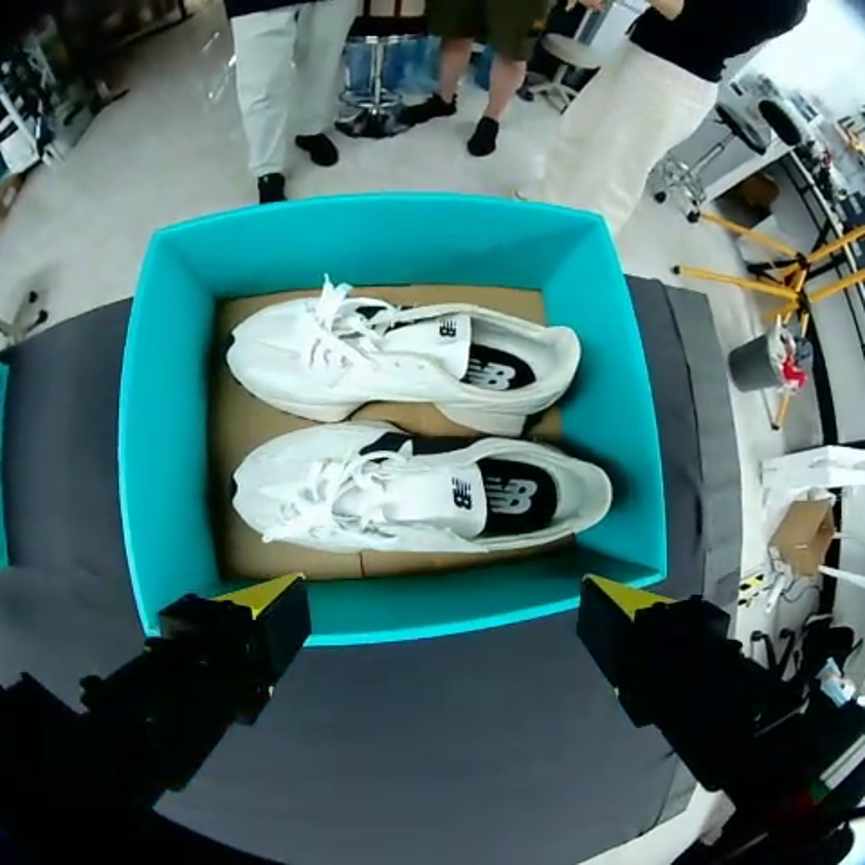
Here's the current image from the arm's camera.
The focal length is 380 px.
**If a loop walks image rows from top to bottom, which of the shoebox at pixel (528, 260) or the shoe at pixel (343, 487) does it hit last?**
the shoe

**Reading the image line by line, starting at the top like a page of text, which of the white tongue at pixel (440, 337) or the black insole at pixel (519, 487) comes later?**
the black insole

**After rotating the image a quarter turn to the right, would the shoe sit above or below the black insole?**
above

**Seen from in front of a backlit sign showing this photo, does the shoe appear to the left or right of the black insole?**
left

